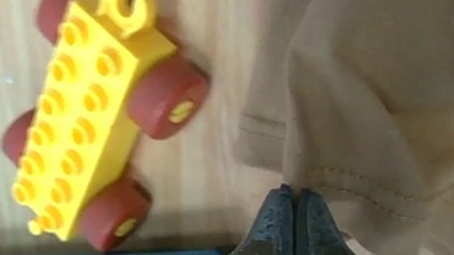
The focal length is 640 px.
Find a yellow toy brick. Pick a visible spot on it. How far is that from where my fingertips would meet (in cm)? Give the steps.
Where the fingertips would meet: at (295, 200), depth ~ 14.9 cm
Yellow toy brick: at (123, 87), depth ~ 20.4 cm
Ahead = object depth - fingertip depth = 20.4 - 14.9 = 5.5 cm
Right of the fingertips ~ -5.6 cm
Down from the fingertips ~ -3.0 cm
Distance = sqrt(ahead**2 + right**2 + down**2) = sqrt(5.5**2 + (-5.6)**2 + (-3.0)**2) = 8.4 cm
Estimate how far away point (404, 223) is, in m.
0.18
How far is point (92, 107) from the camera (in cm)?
21.2
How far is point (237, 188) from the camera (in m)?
0.23
